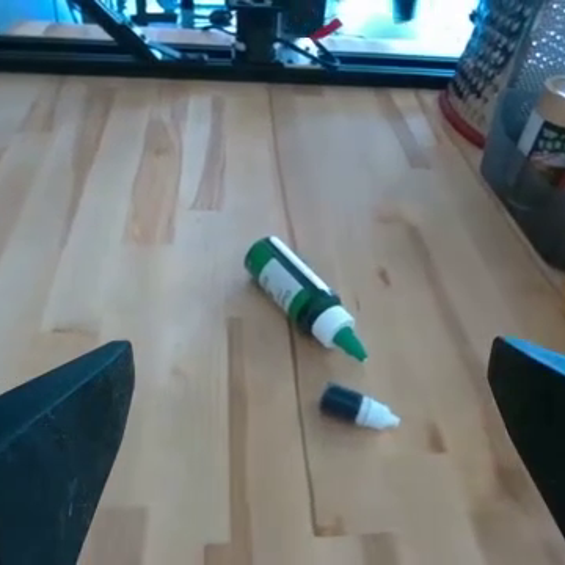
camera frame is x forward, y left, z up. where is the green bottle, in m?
[0.346, -0.022, -0.014]

